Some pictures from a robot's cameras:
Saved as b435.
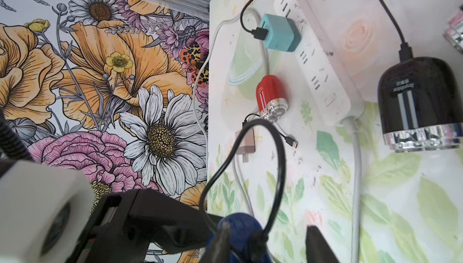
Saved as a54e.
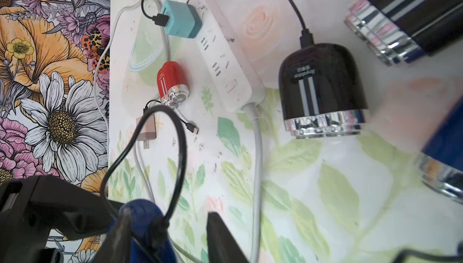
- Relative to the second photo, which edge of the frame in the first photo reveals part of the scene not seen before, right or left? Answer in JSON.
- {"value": "left"}
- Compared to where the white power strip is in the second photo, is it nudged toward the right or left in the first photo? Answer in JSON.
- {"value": "right"}
